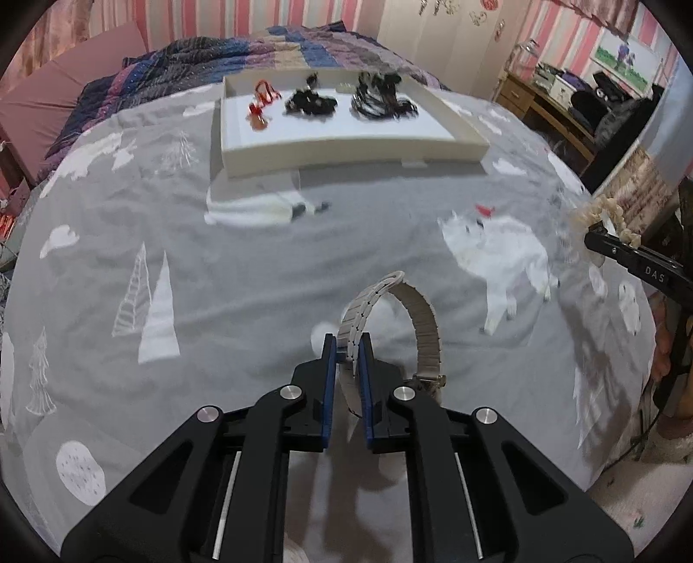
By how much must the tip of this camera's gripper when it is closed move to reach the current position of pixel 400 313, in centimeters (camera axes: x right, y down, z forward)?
(3.8, -0.9, 5.3)

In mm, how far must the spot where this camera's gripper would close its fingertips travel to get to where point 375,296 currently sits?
29

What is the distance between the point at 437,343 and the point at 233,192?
0.664 feet

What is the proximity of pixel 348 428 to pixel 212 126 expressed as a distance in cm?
34.8

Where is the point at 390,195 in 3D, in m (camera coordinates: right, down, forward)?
(0.041, -0.076, 0.243)

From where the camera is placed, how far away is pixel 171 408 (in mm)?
124

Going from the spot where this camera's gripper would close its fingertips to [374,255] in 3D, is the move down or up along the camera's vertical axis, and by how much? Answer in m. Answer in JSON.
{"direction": "up", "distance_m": 0.051}

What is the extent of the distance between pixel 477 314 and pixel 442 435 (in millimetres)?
160

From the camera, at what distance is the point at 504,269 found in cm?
22.4

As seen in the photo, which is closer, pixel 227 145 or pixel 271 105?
pixel 227 145

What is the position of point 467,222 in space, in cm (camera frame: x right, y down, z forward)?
(12.1, -5.4, 24.5)

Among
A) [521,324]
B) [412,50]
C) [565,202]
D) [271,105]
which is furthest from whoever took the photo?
[412,50]

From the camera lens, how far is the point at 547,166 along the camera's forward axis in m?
0.384

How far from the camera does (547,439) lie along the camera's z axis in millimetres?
144

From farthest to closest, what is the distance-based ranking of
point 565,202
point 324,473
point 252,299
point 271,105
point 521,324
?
point 565,202 > point 271,105 > point 521,324 > point 252,299 > point 324,473

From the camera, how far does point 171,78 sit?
854 mm

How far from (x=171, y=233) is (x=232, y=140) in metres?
0.138

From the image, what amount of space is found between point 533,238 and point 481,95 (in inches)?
124.54

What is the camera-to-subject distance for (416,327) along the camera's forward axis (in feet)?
0.500

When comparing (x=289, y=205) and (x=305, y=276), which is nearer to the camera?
(x=305, y=276)

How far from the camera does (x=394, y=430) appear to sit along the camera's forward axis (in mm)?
64

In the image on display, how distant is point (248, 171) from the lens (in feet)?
0.728

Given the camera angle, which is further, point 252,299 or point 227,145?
point 227,145

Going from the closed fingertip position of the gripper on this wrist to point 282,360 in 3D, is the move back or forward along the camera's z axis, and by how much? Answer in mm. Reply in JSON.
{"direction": "forward", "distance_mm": 24}

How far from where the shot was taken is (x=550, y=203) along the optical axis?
0.315m

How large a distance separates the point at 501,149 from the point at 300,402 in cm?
47.8

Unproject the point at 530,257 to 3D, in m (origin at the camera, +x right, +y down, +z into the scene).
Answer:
(0.200, -0.020, 0.241)
